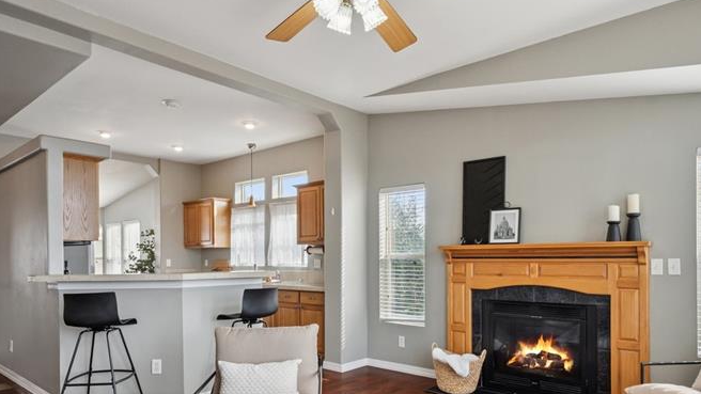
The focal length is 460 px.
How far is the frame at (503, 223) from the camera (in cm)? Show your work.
Edge pixels: (505, 207), (505, 244)
True size ≈ 32.3 cm
Size in pixels = 244 - 207 = 37 px
Distance = focal length · true size / size in pixels = 460 · 32.3 / 37 = 401.6 cm
